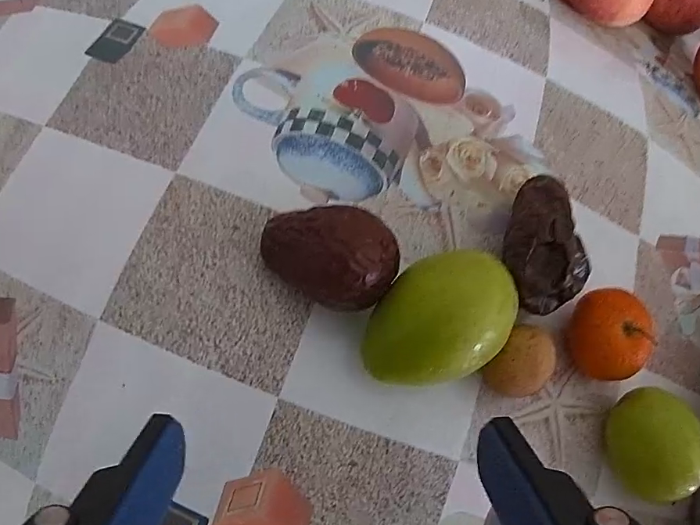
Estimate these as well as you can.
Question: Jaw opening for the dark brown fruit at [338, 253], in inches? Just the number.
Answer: 1.7

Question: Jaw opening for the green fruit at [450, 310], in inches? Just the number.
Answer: 2.0

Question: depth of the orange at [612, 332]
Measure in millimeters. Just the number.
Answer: 154

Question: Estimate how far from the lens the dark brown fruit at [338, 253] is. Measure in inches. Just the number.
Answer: 5.7

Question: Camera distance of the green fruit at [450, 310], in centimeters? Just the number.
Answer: 14.0

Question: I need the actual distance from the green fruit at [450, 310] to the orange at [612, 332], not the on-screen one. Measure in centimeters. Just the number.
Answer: 7.0

